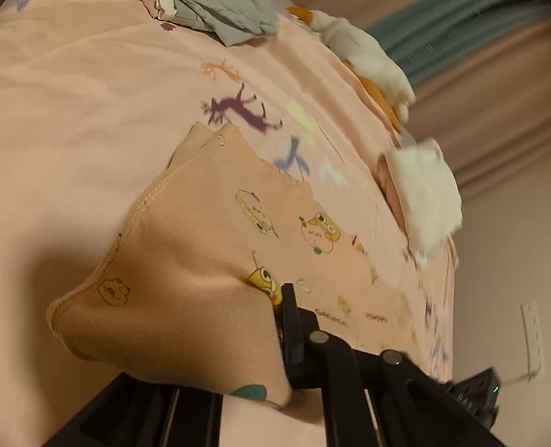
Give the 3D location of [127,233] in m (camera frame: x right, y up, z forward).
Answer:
(-0.076, -0.005, 0.106)

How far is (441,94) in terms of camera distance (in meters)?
0.947

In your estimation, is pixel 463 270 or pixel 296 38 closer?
pixel 296 38

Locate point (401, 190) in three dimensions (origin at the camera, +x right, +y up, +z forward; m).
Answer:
(0.288, 0.078, 0.484)

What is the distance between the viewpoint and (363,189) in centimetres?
43.0

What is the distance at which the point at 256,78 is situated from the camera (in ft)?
1.061

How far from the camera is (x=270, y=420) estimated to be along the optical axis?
0.407ft

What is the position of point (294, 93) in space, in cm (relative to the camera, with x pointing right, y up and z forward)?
(3.6, 25.0, 40.8)

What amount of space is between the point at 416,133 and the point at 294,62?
3.682 ft

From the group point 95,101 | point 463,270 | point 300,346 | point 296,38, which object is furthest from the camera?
point 463,270

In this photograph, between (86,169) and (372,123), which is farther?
(372,123)

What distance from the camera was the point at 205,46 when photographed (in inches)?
10.53

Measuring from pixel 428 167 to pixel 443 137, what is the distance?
3.262ft

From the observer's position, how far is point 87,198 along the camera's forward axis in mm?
110

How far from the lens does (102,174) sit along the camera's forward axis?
0.121 meters

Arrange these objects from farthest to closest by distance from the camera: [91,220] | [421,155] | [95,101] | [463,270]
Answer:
[463,270] > [421,155] > [95,101] > [91,220]

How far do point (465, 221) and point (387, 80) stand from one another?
1.306 metres

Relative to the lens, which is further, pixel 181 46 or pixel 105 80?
pixel 181 46

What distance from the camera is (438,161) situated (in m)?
0.505

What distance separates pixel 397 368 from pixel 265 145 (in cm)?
25.0

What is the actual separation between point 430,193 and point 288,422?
0.557 meters

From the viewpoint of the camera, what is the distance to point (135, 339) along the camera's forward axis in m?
0.057

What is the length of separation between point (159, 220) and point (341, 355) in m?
0.105
